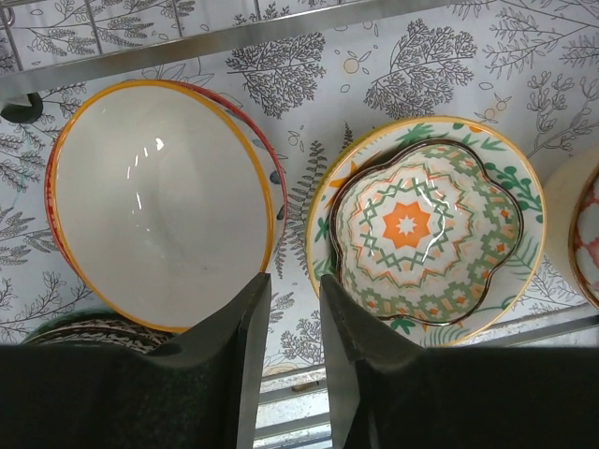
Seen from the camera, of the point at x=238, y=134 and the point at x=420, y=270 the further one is the point at x=420, y=270.
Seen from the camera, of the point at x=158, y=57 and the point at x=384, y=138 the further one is the point at x=158, y=57.
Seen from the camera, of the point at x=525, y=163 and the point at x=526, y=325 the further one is the point at x=526, y=325.
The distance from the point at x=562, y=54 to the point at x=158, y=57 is 24.9 cm.
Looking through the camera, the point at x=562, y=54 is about 22.7 cm away.
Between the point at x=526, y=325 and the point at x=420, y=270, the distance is 11.9 cm.
